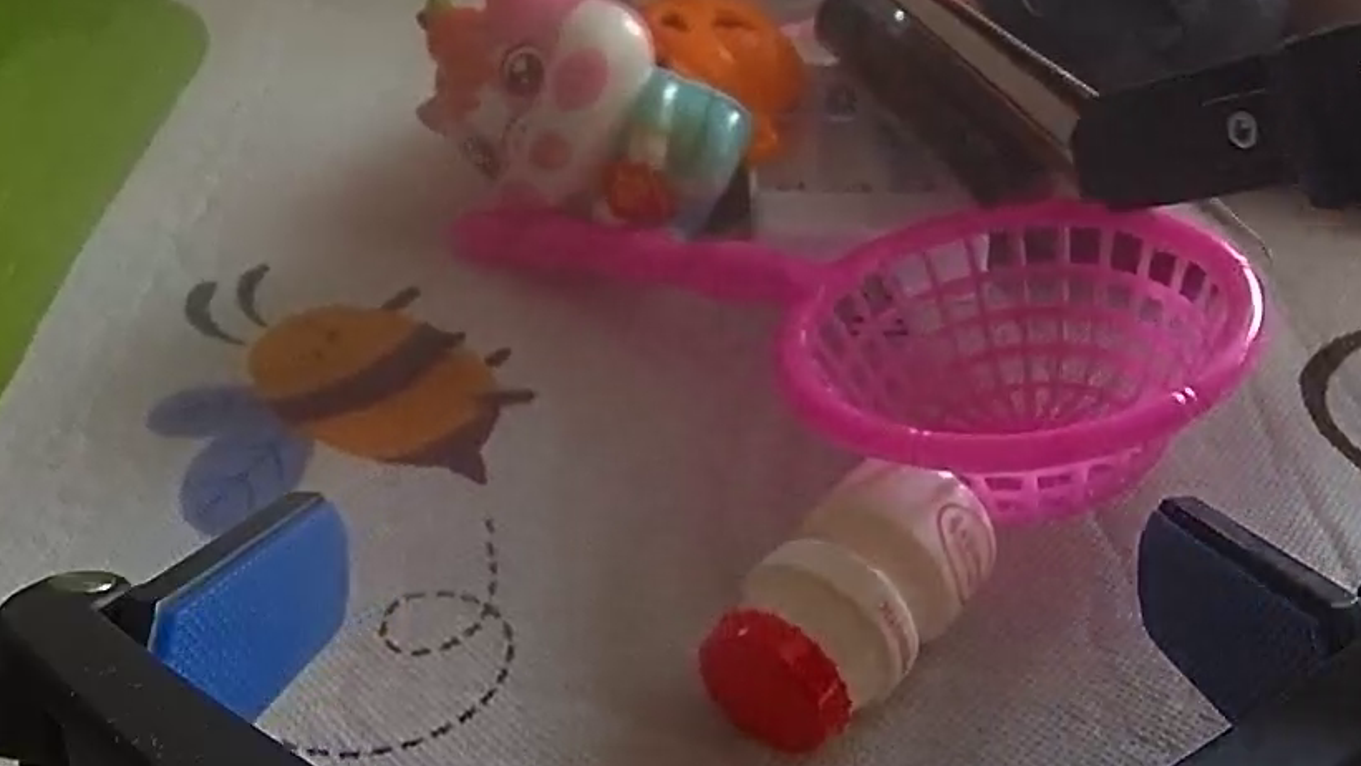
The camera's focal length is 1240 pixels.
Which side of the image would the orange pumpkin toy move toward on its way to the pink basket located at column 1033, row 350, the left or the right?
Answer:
right
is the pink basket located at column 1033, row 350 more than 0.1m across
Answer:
No
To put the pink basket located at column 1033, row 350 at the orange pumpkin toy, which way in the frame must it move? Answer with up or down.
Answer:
up
